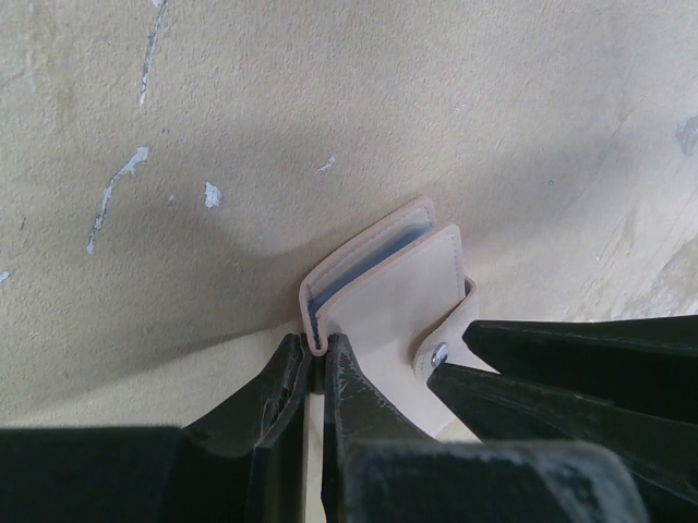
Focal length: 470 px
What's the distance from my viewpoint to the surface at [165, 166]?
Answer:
Estimated at 119 mm.
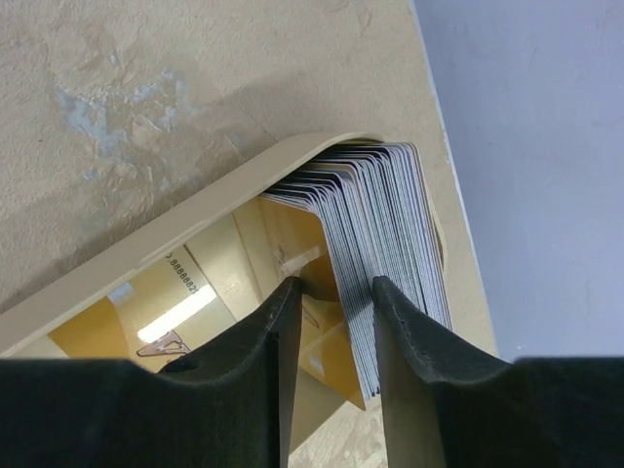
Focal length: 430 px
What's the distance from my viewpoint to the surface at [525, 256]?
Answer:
Estimated at 299 mm.
